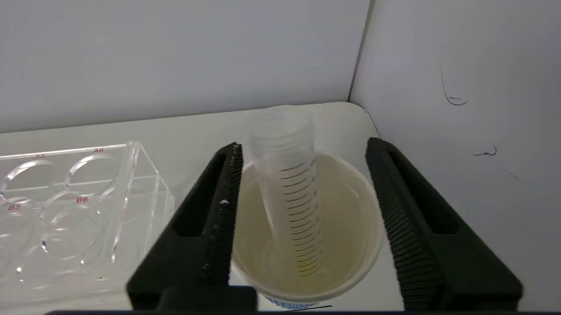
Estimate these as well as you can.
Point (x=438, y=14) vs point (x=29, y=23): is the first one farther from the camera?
no
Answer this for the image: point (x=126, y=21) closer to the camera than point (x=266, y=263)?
no
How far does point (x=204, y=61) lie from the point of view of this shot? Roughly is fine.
Its depth is about 27 centimeters.
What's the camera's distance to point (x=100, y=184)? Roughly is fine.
Maybe 17 centimeters.
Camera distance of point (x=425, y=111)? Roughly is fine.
I'd say 20 centimeters.
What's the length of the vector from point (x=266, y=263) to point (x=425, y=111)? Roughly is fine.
Somewhere around 15 centimeters.
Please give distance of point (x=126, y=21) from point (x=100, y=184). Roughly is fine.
approx 14 centimeters
